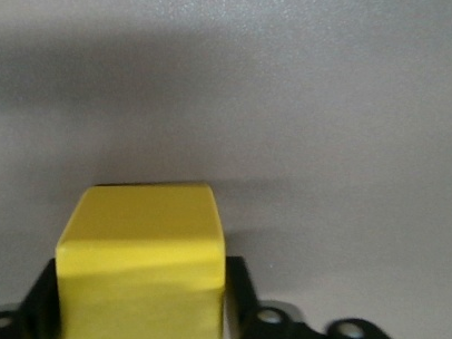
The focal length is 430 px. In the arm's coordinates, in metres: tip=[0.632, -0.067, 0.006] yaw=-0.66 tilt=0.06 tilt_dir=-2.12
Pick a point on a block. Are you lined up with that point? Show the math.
Block: at (140, 273)
Going straight down, the gripper lands at: (146, 277)
Gap right in the picture ≈ 0.000 m
Gap up in the picture ≈ 0.021 m
Picture right, in the arm's axes = (cos(yaw), sin(yaw)) = (cos(-0.66), sin(-0.66)) = (0.790, -0.613)
Picture up, in the arm's axes = (-sin(yaw), cos(yaw)) = (0.613, 0.790)
Move = gap right × picture right + gap up × picture up = 0.000 × (0.790, -0.613) + 0.021 × (0.613, 0.790) = (0.013, 0.017) m
Target = tip + move = (0.632, -0.067) + (0.013, 0.017) = (0.645, -0.050) m
Distance to move = √(0.013² + 0.017²) = 0.021 m
Lined up (within 0.02 m)? 0.021 ≥ 0.02, so no
